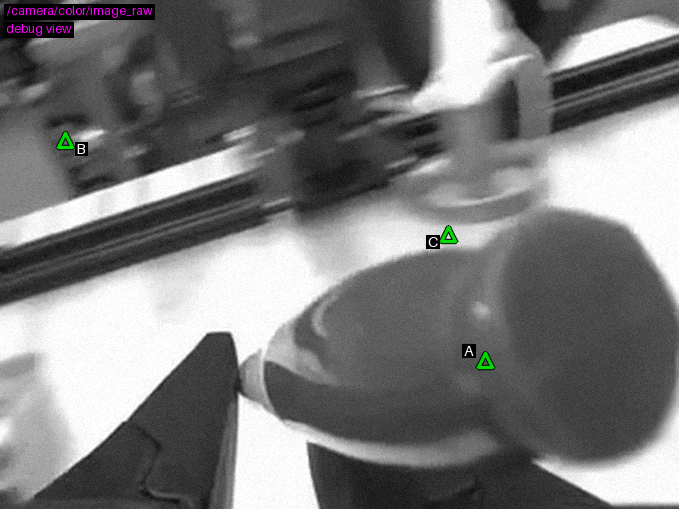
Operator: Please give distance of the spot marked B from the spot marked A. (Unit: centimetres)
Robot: ~246.8 centimetres
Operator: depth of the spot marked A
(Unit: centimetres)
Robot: ~5.2 centimetres
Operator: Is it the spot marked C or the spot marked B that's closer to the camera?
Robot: the spot marked C
